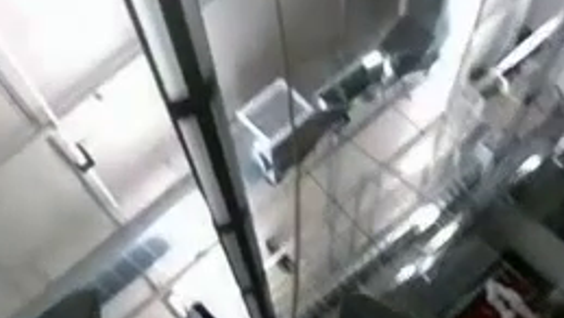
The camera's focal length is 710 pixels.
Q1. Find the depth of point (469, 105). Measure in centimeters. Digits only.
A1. 418.0

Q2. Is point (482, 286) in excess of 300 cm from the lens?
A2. yes

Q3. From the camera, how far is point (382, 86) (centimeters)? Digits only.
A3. 375.0

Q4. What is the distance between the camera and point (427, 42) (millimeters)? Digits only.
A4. 3728

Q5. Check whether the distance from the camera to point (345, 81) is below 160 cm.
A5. no

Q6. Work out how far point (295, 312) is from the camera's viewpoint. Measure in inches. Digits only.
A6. 169.4

